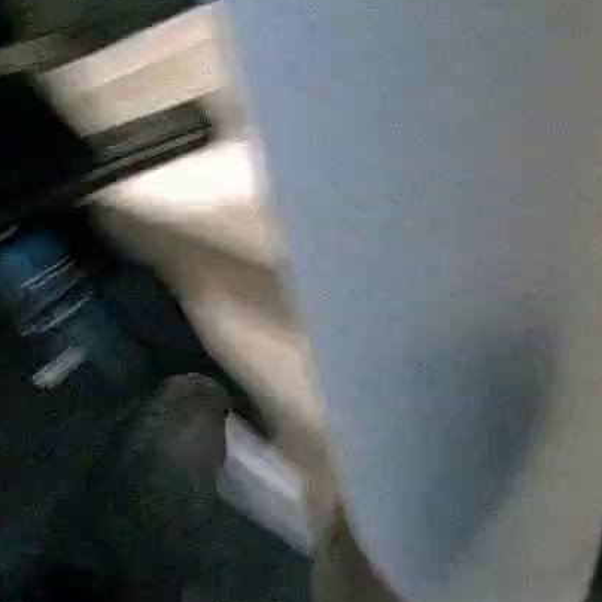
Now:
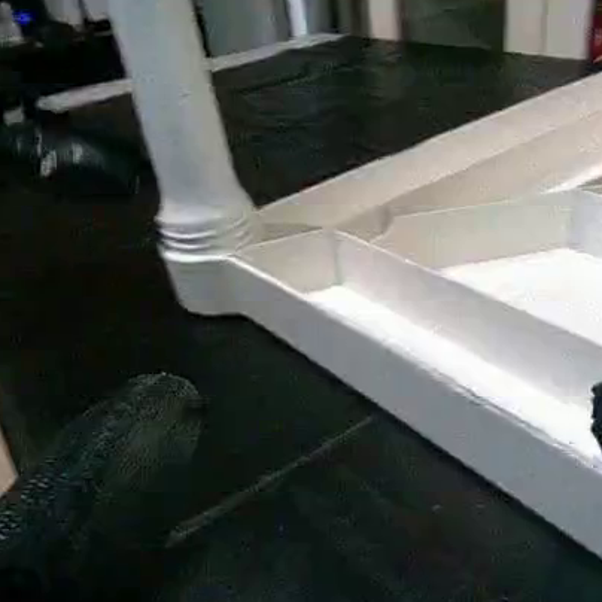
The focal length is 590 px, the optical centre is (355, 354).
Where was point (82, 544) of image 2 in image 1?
on the gripper
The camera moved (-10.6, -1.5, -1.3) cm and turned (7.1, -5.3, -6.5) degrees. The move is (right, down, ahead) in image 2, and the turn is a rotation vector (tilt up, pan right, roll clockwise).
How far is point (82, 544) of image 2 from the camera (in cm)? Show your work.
Match in image 1: it moves with the camera, so can't triangulate
Depth by eye ≈ 6.7 cm
